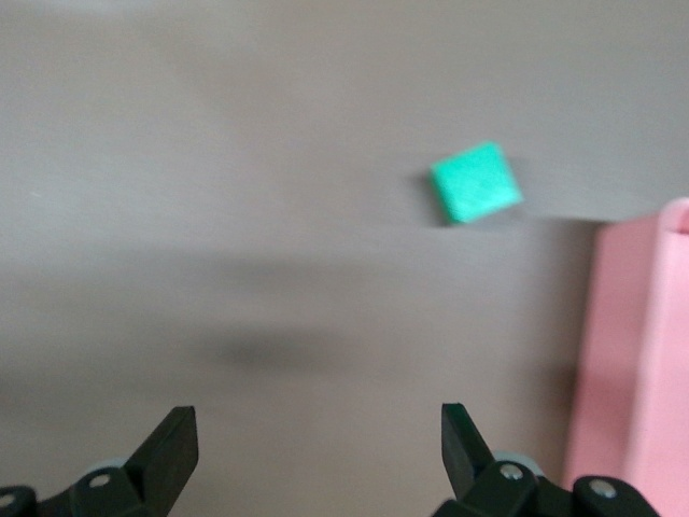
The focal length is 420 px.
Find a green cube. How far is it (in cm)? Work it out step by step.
Location: (475, 182)
Edges: (440, 197), (510, 169)
Size in pixels = √((510 - 440)² + (197 - 169)²) = 75 px
True size ≈ 5.5 cm
Distance from the camera = focal length × true size / size in pixels = 420 × 5.5 / 75 = 30.8 cm
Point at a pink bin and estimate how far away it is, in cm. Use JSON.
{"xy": [630, 419], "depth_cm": 27.2}
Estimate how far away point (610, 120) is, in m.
0.345
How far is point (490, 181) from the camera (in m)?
0.309
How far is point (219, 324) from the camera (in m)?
0.386
